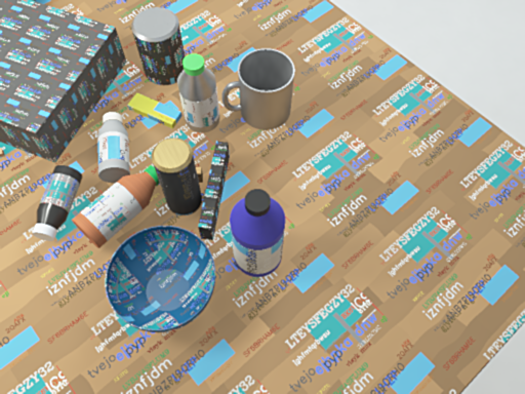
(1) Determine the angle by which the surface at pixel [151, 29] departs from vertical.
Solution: 90 degrees
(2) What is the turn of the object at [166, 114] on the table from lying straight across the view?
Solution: 27 degrees
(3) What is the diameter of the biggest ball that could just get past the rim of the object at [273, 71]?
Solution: 82 millimetres
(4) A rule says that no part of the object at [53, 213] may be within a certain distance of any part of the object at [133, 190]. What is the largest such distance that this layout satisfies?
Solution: 18 millimetres
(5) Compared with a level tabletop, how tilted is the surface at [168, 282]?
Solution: 0 degrees
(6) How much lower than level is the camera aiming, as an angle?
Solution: 62 degrees
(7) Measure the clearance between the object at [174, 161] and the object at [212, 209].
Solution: 9 millimetres
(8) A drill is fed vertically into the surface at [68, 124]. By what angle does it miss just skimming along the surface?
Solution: 0 degrees
